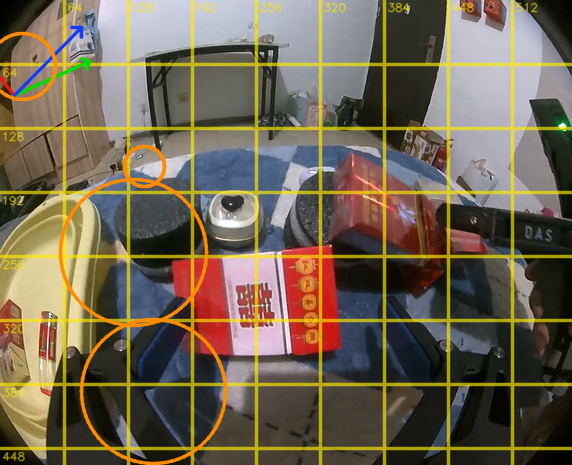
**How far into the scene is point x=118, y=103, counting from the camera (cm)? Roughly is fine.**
130 centimeters

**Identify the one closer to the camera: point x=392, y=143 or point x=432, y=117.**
point x=432, y=117

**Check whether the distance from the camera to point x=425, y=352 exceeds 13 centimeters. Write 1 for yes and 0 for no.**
0

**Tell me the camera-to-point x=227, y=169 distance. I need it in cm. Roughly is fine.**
27 centimeters

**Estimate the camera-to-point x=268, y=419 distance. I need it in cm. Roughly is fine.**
11 centimeters

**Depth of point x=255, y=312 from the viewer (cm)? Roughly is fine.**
11 centimeters

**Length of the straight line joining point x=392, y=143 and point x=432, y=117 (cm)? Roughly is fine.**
59 centimeters

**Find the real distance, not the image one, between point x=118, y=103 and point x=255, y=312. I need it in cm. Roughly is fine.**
224 centimeters

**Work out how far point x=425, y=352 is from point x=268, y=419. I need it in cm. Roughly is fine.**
11 centimeters

